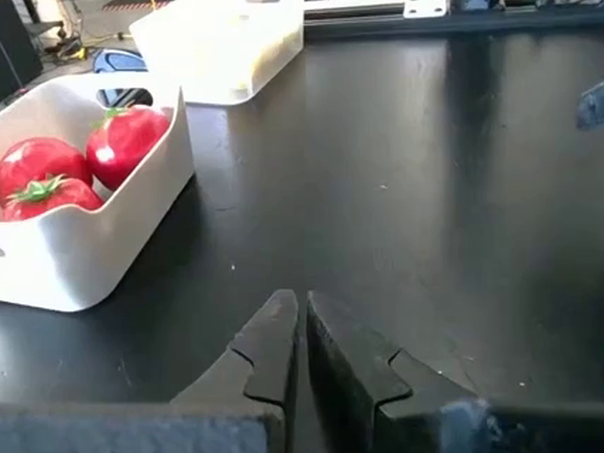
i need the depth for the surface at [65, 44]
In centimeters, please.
329.1
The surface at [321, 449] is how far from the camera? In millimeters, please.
204
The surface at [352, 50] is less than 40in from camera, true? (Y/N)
Y
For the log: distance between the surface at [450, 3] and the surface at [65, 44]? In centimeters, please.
350.6
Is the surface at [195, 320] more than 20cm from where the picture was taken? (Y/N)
Y
